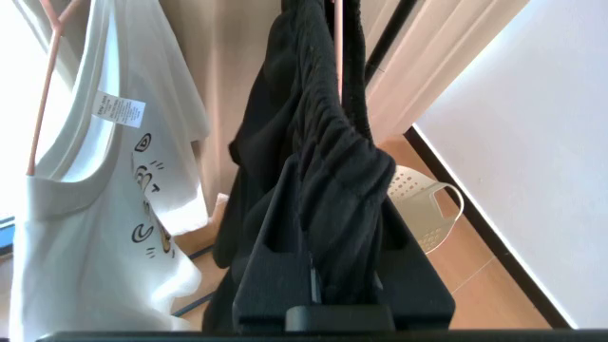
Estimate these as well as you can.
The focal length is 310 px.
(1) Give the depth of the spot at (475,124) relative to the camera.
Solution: 1.36 meters.
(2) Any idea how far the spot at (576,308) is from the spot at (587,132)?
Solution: 0.76 meters.
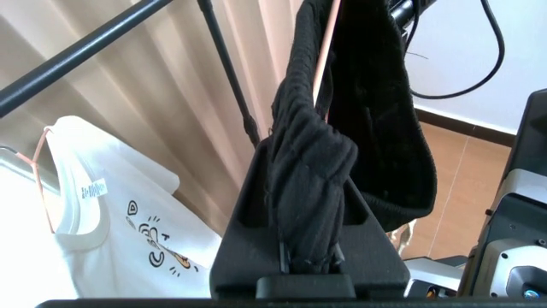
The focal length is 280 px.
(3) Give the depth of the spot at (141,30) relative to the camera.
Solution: 0.58 meters.
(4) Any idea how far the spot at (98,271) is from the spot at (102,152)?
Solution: 0.26 meters.
